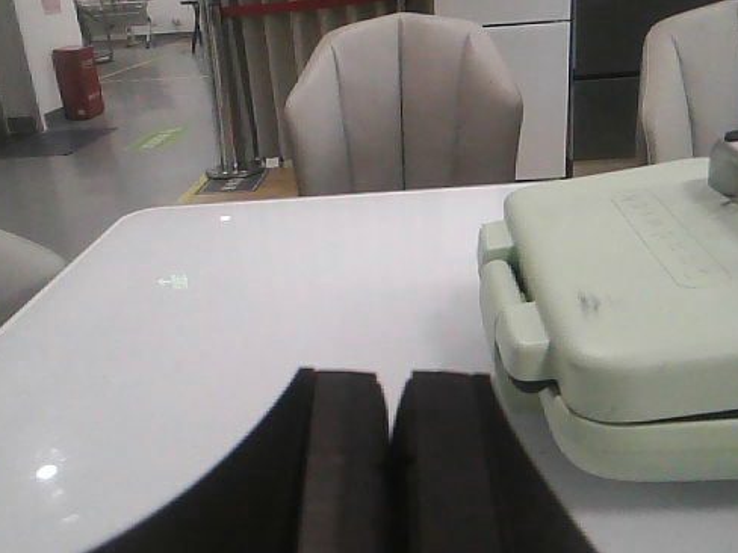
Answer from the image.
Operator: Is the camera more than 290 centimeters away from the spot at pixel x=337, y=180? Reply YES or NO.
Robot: NO
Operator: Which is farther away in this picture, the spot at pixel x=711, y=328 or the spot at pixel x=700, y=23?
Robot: The spot at pixel x=700, y=23
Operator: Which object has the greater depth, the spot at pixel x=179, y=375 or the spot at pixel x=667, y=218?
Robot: The spot at pixel x=179, y=375
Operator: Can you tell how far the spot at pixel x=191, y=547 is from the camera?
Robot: Around 7.2 centimeters
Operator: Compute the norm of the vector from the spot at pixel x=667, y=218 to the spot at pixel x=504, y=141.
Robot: Around 106.7 centimeters
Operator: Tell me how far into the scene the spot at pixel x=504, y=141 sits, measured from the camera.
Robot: Around 148.3 centimeters
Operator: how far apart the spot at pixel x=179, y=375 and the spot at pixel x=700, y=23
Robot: Around 116.8 centimeters
